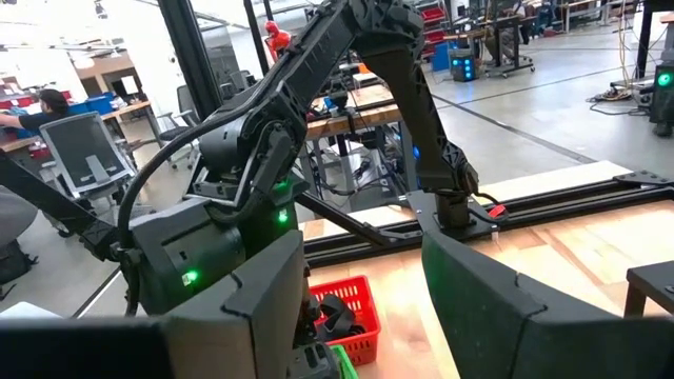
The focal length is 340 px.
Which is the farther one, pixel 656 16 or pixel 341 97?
pixel 656 16

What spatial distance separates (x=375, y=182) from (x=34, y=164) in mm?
3303

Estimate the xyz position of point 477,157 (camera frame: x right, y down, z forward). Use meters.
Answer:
(1.254, -0.265, 3.009)

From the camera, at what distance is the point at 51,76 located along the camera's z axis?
4.293m

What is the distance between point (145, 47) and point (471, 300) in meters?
5.681

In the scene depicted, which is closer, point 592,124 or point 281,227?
point 281,227

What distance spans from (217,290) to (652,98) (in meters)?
3.975

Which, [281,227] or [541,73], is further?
[541,73]

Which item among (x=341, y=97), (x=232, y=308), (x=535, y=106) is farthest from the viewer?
(x=535, y=106)

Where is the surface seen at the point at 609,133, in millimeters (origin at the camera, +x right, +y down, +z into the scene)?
(2305, -456, 2851)

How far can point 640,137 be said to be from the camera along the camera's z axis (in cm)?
266.6

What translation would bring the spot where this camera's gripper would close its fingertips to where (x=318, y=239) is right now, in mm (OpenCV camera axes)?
(-44, 85, 575)

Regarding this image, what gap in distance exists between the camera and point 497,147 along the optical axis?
122.56 inches

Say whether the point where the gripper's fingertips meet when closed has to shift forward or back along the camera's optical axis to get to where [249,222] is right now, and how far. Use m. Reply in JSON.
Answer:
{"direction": "forward", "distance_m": 0.129}

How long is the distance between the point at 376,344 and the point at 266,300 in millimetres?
382

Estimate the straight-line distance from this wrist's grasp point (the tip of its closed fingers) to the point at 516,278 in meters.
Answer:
0.047

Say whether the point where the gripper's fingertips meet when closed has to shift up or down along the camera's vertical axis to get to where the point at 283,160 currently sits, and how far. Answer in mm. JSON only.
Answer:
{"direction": "up", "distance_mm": 38}

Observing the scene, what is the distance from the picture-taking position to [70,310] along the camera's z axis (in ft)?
7.354

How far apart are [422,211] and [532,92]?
183.98 inches

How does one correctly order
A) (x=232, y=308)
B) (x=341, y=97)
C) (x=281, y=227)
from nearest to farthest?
(x=232, y=308) < (x=281, y=227) < (x=341, y=97)

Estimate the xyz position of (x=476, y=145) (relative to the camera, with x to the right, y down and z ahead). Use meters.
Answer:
(1.355, -0.399, 3.275)

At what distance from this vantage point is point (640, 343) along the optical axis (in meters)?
0.039

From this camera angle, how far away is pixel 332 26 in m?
0.306

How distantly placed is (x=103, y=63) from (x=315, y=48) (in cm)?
563.1

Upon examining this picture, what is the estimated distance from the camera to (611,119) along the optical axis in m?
3.109

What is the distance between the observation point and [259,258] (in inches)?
3.26

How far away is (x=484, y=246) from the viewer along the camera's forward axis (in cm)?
58.2
